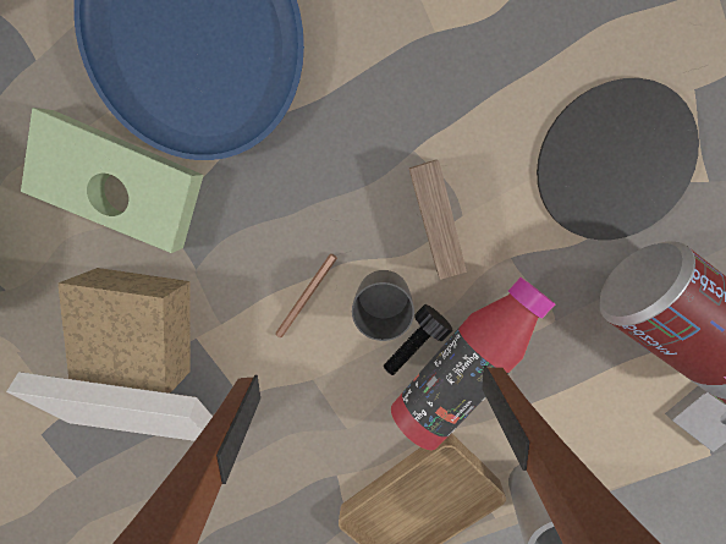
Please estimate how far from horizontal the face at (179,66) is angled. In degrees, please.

0

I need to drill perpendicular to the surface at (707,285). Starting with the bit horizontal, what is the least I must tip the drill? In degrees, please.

58

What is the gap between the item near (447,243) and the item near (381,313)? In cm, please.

2.3

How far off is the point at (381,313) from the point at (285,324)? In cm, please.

7.6

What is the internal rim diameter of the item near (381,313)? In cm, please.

4.1

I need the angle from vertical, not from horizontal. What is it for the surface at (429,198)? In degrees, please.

90

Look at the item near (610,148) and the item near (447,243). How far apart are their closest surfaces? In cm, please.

6.4

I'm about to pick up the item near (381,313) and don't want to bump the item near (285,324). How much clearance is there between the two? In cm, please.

2.5

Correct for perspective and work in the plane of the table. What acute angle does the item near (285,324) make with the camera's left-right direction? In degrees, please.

55

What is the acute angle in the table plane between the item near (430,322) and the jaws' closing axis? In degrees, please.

49

